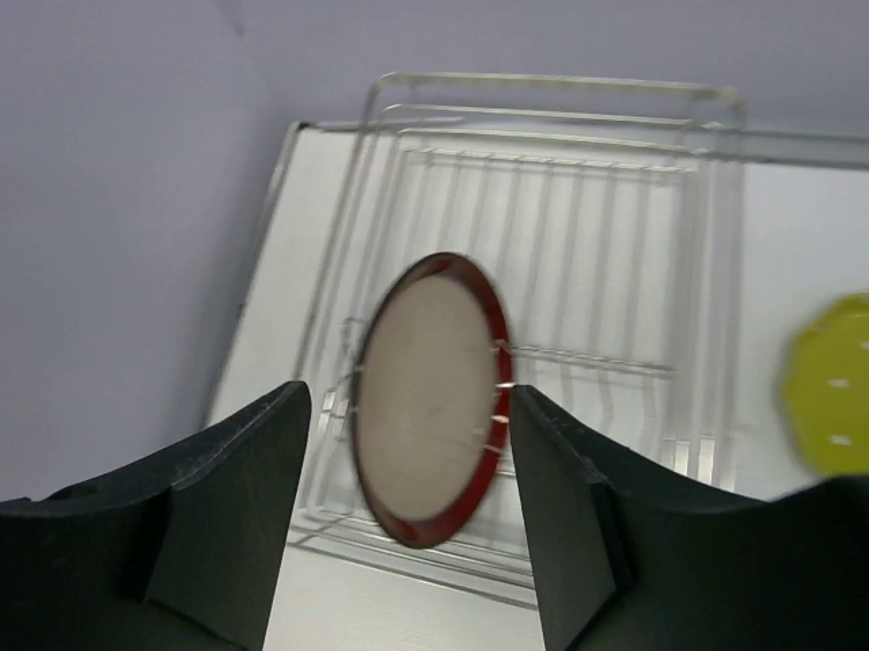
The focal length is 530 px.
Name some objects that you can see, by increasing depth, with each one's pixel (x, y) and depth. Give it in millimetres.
- red and white plate: [431, 384]; 380 mm
- yellow plate: [826, 385]; 428 mm
- metal dish rack: [603, 216]; 512 mm

